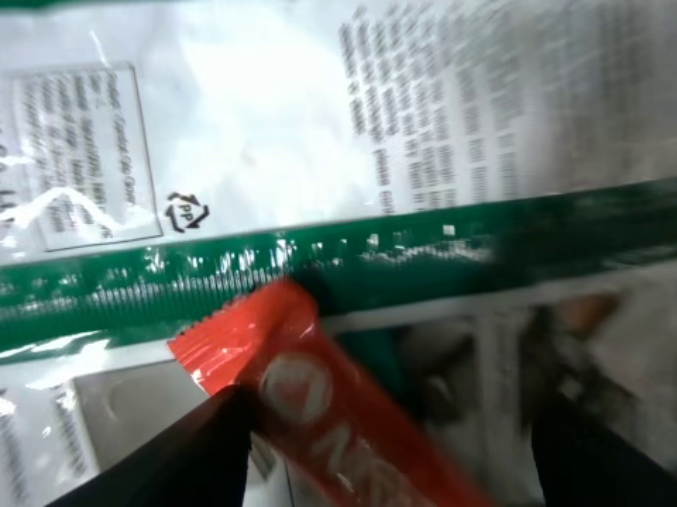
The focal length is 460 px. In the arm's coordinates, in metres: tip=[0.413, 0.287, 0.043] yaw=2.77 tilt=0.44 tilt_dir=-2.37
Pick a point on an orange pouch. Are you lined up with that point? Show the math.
Orange pouch: at (333, 423)
Spot straight below the gripper: (388, 410)
Gap right in the picture ≈ -0.011 m
Gap up in the picture ≈ -0.001 m
Picture right, in the arm's axes = (cos(yaw), sin(yaw)) = (cos(2.77), sin(2.77)) = (-0.932, 0.363)
Picture up, in the arm's axes = (-sin(yaw), cos(yaw)) = (-0.363, -0.932)
Move = gap right × picture right + gap up × picture up = -0.011 × (-0.932, 0.363) + (-0.001) × (-0.363, -0.932) = (0.011, -0.003) m
Target = tip + move = (0.413, 0.287) + (0.011, -0.003) = (0.424, 0.284) m
Distance to move = √(0.011² + (-0.003)²) = 0.011 m
Lined up (within 0.02 m)? 0.011 < 0.02, so yes
